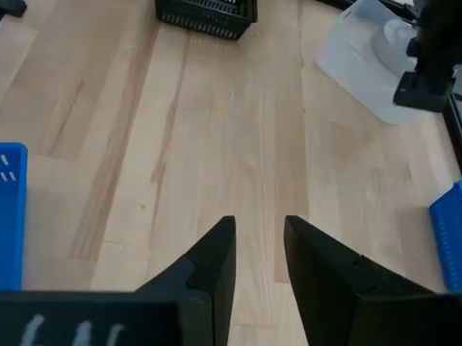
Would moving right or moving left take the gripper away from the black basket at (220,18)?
right
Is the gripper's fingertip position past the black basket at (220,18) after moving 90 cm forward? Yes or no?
yes
